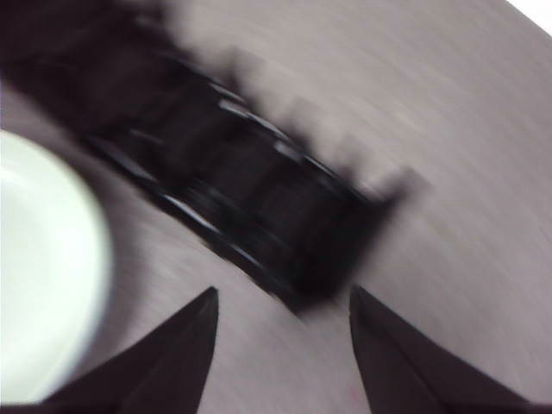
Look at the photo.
Is the pale green plate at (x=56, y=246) inside 16 inches of the manipulator's finger tips? True or false?

True

